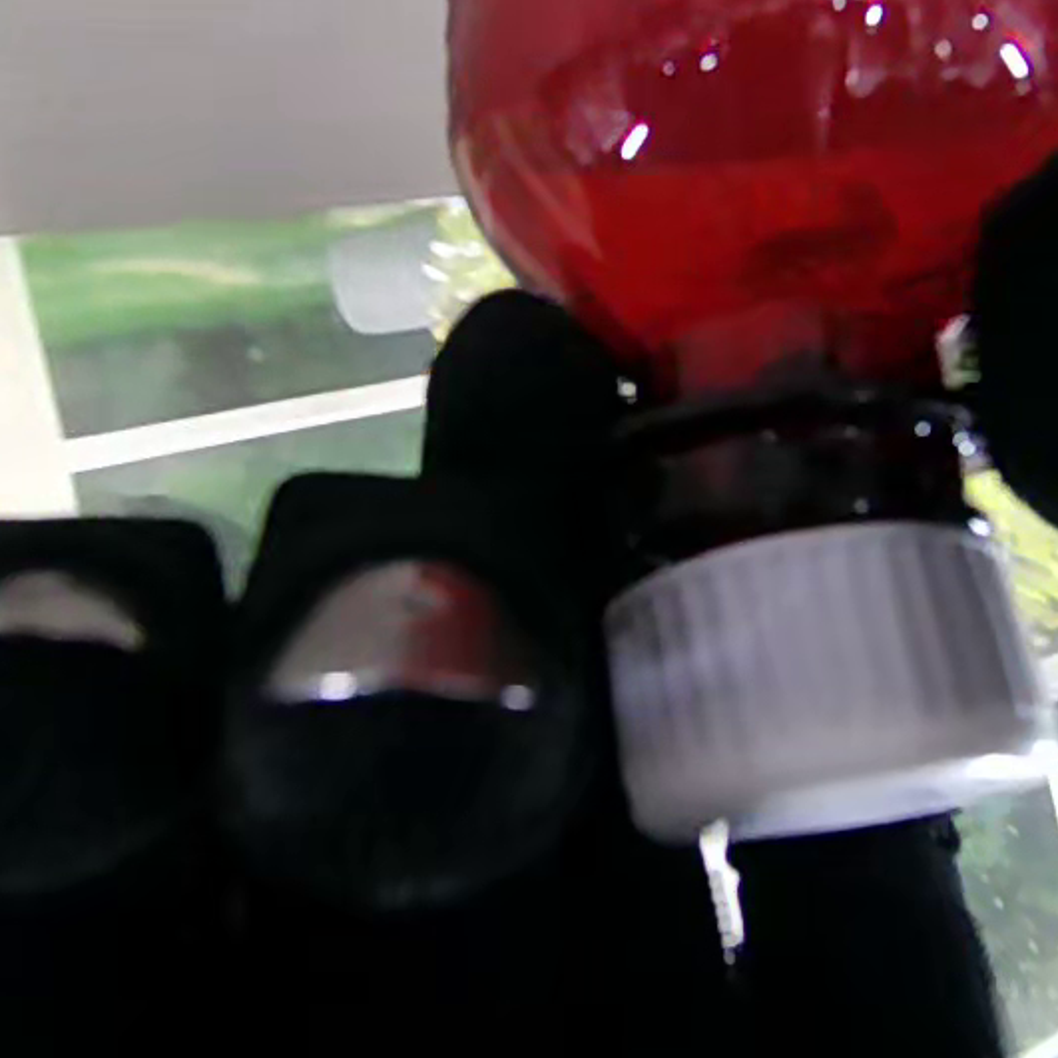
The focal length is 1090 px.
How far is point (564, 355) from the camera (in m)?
0.095
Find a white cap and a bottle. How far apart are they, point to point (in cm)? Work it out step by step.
White cap: pixel (831, 702), depth ≈ 7.2 cm
Bottle: pixel (646, 20), depth ≈ 8.1 cm
Difference in the image plane ≈ 5.0 cm
Depth difference = 8.1 - 7.2 = 0.9 cm
Straight-line distance = sqrt(difference in the image plane^2 + depth difference^2) = sqrt(5.0^2 + 0.9^2) = 5.1 cm
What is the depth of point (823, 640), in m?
0.074
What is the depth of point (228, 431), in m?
0.422
